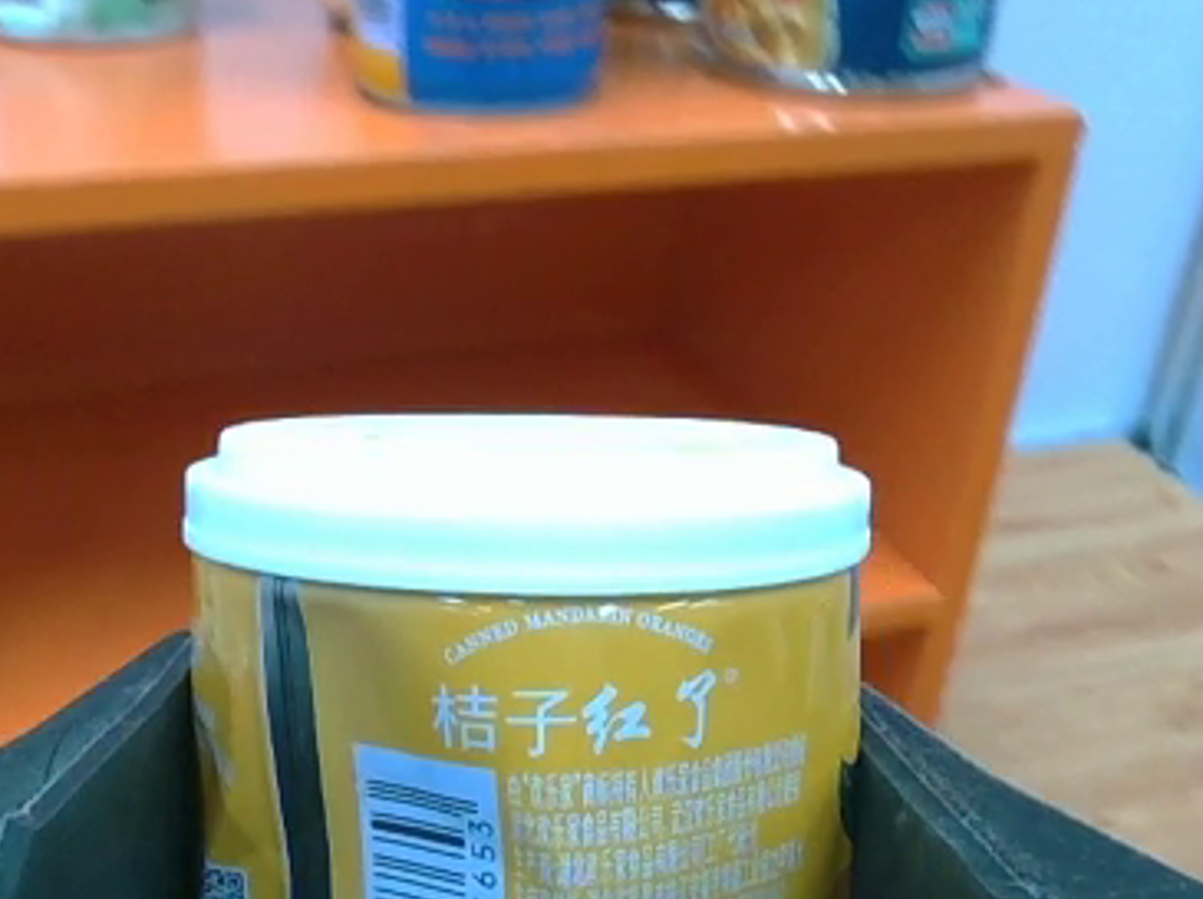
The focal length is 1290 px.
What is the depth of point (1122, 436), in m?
0.99
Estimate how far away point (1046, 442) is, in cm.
96.2
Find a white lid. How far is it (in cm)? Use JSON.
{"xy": [525, 505], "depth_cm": 9.6}
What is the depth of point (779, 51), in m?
0.34
